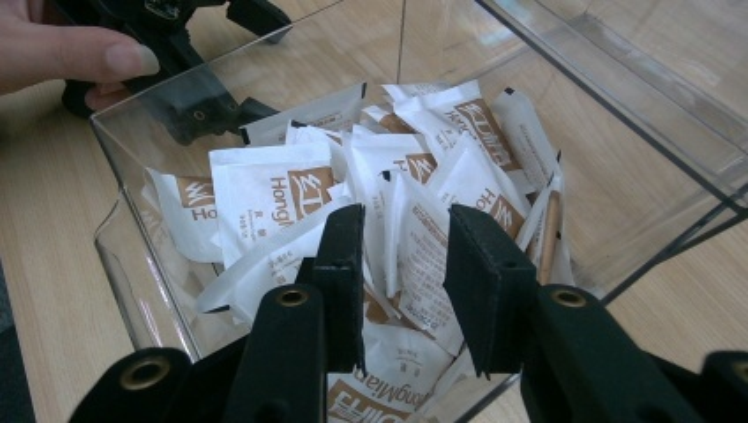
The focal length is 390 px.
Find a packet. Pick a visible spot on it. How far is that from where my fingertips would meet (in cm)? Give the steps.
Where the fingertips would meet: pixel (403, 233), depth ~ 11.2 cm
Packet: pixel (274, 180), depth ~ 15.7 cm
Ahead = object depth - fingertip depth = 15.7 - 11.2 = 4.5 cm
Right of the fingertips ~ -4.9 cm
Down from the fingertips ~ -1.9 cm
Straight-line distance = sqrt(ahead**2 + right**2 + down**2) = sqrt(4.5**2 + (-4.9)**2 + (-1.9)**2) = 6.9 cm
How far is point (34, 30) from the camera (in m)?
0.163
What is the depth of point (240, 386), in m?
0.051
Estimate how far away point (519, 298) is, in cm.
7.3
